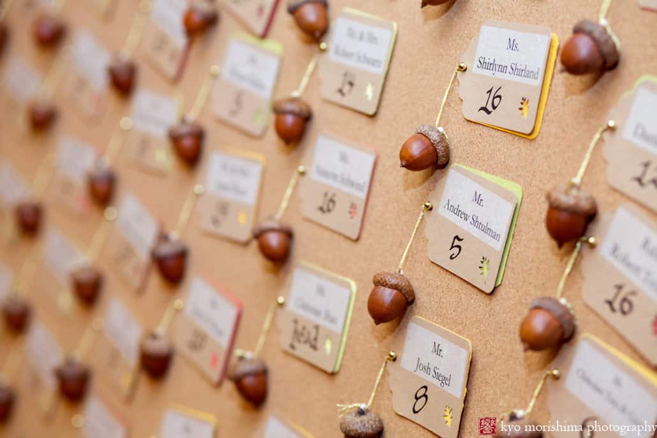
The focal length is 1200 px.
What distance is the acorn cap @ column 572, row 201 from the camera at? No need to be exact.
roughly 19 inches
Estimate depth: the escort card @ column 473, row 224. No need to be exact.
roughly 20 inches
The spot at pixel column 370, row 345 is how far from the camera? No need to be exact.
roughly 22 inches
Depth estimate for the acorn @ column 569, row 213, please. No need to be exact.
roughly 19 inches
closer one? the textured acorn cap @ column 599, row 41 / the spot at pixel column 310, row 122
the textured acorn cap @ column 599, row 41
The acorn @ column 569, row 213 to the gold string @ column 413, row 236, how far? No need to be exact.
roughly 4 inches
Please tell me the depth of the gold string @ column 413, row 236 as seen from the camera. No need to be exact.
roughly 22 inches
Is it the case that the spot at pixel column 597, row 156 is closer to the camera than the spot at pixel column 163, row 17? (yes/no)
yes
